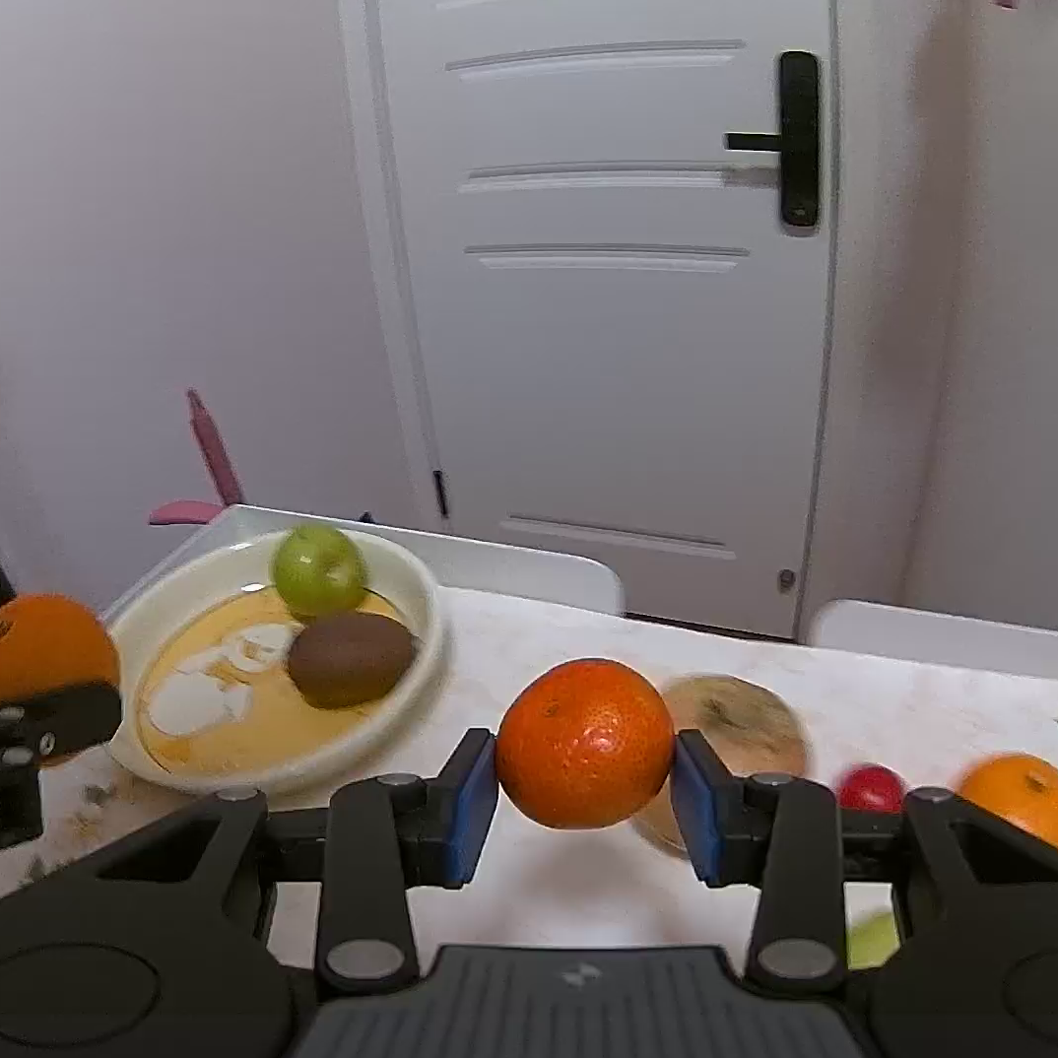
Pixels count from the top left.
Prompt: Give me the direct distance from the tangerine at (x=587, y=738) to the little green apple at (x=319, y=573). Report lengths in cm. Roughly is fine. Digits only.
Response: 29

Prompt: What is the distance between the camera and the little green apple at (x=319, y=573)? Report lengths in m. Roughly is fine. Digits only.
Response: 0.38

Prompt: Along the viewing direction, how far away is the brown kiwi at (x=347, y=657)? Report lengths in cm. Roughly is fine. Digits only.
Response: 33

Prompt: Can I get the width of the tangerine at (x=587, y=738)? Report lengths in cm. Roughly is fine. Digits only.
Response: 3

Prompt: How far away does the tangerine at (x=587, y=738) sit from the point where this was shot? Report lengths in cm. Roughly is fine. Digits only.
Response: 13

